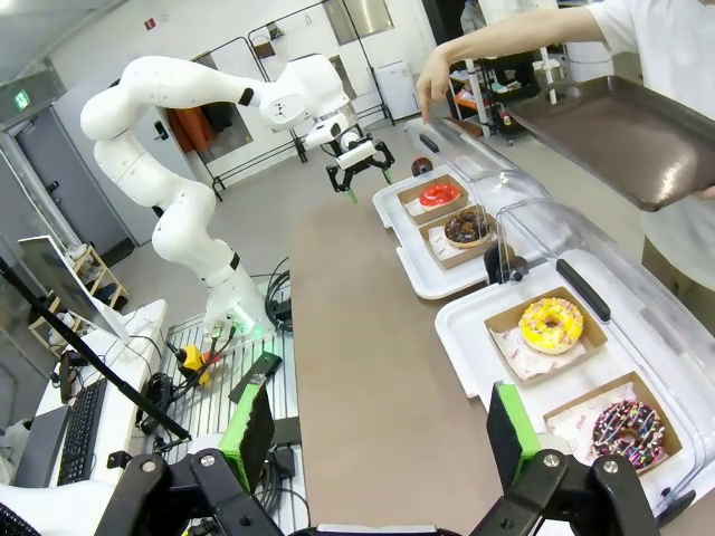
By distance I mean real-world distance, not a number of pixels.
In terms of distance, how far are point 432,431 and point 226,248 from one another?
0.706 metres

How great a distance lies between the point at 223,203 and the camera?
398.5cm

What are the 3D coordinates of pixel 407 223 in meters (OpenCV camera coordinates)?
(0.110, -0.124, 0.913)

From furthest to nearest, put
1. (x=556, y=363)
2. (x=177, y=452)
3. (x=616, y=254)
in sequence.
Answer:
1. (x=177, y=452)
2. (x=616, y=254)
3. (x=556, y=363)

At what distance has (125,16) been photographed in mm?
3021

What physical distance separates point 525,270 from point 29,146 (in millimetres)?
4559

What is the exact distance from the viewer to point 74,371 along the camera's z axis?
1.103 meters

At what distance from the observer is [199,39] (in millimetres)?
3389

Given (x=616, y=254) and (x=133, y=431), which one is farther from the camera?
(x=133, y=431)

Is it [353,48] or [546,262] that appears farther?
[353,48]

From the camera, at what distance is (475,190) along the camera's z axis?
0.599 metres

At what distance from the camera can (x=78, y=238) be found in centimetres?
334.6

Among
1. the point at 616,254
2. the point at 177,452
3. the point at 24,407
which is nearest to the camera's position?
the point at 616,254

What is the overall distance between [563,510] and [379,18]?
4570mm

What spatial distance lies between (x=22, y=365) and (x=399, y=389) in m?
2.851

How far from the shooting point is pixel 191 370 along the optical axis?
3.095 ft

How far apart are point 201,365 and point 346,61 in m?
3.883

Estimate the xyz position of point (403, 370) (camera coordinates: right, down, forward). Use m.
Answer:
(0.071, 0.144, 0.624)

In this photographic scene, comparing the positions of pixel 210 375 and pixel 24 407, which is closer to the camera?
pixel 210 375

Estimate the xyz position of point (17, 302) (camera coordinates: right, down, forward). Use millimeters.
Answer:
(-2573, 179, 2272)

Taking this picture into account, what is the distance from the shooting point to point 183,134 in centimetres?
385.5

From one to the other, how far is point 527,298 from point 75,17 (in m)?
4.597

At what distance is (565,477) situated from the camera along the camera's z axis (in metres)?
0.086
